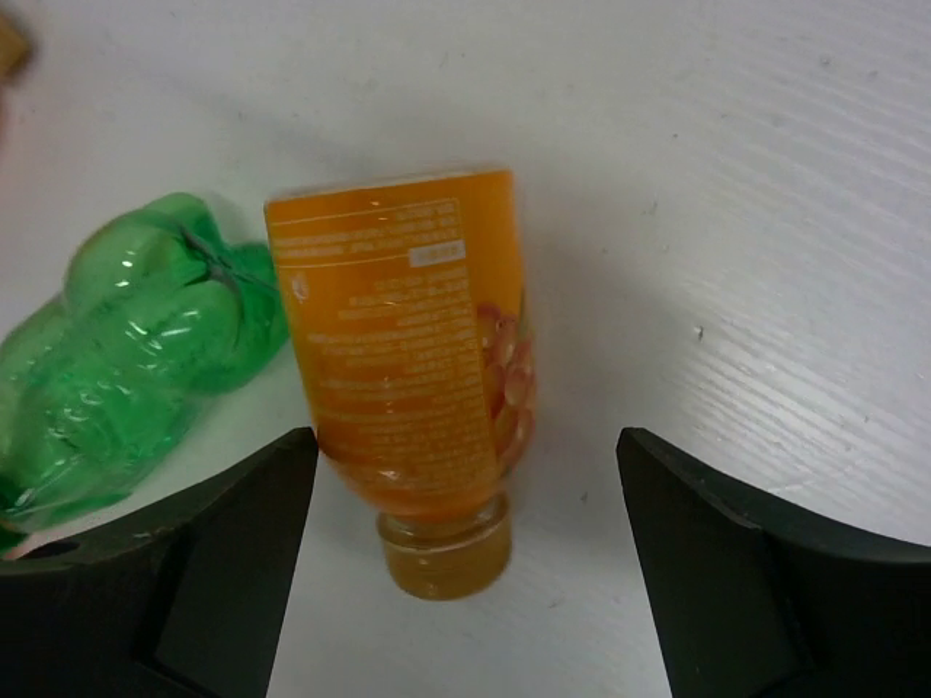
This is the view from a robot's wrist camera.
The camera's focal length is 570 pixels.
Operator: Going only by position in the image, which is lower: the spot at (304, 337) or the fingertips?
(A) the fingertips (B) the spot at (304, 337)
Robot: A
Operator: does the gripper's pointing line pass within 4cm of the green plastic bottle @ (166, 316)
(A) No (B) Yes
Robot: A
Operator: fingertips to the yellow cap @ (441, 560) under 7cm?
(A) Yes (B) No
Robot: A
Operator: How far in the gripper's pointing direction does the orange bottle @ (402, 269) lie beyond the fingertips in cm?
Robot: 1cm.
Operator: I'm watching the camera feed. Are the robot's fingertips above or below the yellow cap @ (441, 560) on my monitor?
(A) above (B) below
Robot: A
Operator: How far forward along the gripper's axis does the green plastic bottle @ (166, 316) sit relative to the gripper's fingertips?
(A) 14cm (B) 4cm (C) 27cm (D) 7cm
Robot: B
